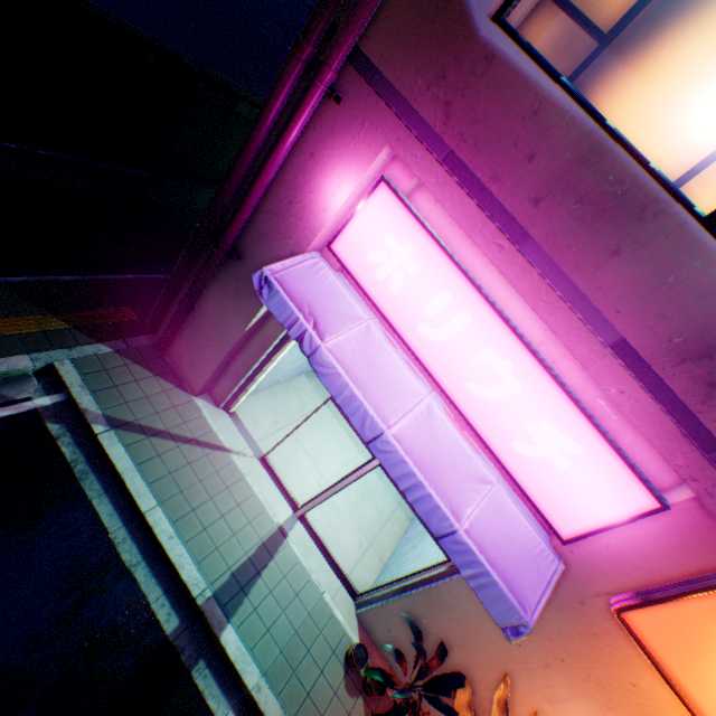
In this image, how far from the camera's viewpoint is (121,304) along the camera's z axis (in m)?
6.93

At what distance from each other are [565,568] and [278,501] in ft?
15.1

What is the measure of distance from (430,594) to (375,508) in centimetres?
276

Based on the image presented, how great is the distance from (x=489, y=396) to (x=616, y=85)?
10.8ft

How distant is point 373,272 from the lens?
14.9ft

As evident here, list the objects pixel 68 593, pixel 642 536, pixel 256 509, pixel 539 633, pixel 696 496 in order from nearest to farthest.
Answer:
pixel 696 496 → pixel 642 536 → pixel 68 593 → pixel 539 633 → pixel 256 509

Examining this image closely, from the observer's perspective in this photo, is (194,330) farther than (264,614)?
Yes

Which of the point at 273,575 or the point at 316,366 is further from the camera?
the point at 273,575

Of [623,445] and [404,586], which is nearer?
[623,445]

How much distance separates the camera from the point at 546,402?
3854 millimetres

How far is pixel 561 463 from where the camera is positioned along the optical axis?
3914 millimetres

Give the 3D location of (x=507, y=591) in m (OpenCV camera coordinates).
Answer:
(1.61, 2.51, 3.86)

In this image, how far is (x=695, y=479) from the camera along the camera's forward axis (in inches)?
130

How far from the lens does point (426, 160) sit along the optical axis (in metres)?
3.86

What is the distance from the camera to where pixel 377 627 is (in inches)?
240

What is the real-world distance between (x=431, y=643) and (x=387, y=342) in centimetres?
479

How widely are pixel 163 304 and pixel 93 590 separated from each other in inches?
162

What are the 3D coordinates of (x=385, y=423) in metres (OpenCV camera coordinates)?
(0.32, 0.77, 4.24)

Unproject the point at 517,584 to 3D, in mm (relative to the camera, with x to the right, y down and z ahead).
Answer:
(1785, 2536, 4008)

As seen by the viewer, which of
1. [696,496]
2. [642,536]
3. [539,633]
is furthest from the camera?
[539,633]

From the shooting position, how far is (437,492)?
4.12 meters

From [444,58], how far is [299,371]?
6538mm

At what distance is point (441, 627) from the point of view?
5.43 m
